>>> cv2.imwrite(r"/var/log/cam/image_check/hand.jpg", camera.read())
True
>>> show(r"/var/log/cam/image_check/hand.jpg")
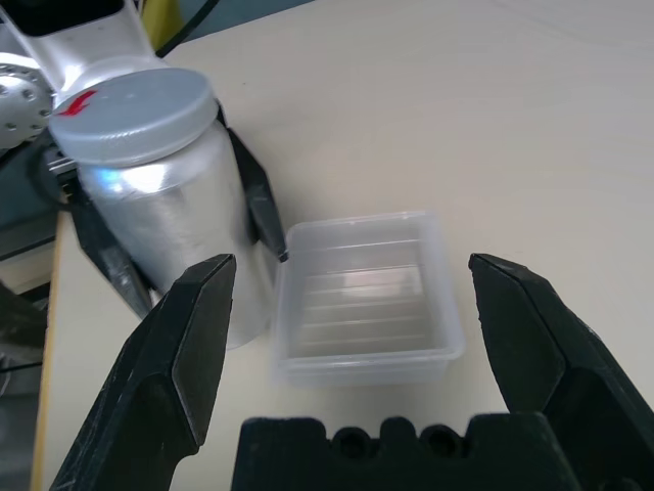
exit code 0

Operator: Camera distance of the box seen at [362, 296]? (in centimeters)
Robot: ~27.6 cm
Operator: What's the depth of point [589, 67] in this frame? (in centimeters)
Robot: ~40.6 cm
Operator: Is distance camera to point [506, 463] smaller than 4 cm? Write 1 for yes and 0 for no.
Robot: 0
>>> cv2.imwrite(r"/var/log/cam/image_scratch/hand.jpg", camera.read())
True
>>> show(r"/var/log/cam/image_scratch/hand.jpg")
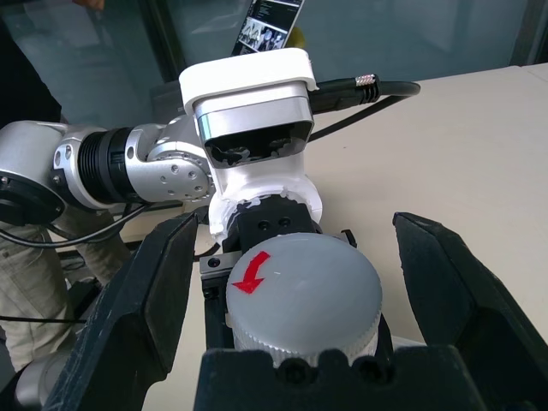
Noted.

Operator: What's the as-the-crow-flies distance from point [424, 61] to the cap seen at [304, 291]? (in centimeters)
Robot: ~145.4 cm
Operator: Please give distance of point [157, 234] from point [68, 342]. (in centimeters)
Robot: ~76.3 cm
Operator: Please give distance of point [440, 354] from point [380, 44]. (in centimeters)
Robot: ~135.1 cm
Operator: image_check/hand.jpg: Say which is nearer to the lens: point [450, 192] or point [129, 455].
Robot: point [129, 455]
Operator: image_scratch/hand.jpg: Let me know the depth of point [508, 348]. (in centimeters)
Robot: ~7.0 cm
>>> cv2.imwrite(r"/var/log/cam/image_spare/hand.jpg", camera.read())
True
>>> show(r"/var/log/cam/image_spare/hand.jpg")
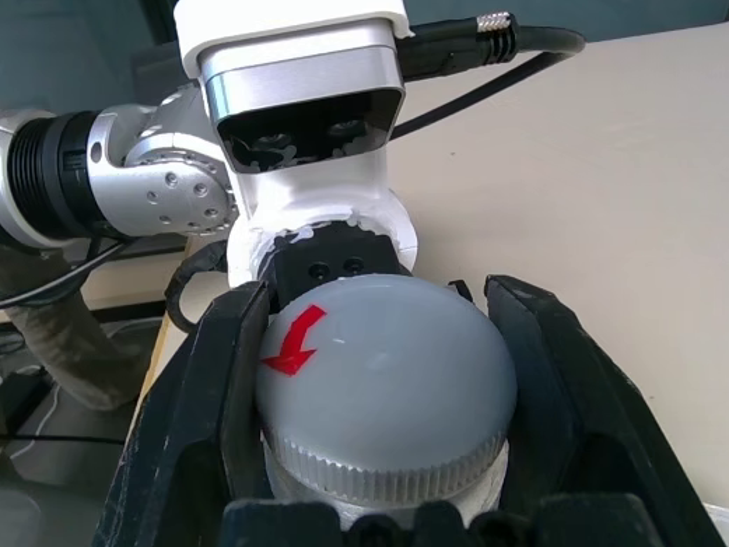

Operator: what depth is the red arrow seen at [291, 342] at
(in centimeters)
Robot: ~11.2 cm
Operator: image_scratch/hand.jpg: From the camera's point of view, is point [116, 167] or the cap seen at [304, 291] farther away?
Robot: point [116, 167]
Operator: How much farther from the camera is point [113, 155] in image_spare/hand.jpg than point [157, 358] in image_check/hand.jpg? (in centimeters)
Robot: 13.8 cm
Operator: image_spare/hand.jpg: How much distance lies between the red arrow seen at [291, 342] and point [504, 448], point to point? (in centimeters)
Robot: ~4.6 cm
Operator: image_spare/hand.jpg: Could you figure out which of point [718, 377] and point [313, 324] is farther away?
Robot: point [718, 377]
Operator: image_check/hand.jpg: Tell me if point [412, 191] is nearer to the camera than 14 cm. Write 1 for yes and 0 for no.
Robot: 0
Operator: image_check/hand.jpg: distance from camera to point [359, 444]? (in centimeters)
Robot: ~6.2 cm
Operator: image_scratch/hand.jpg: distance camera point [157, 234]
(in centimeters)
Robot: ~10.3 cm
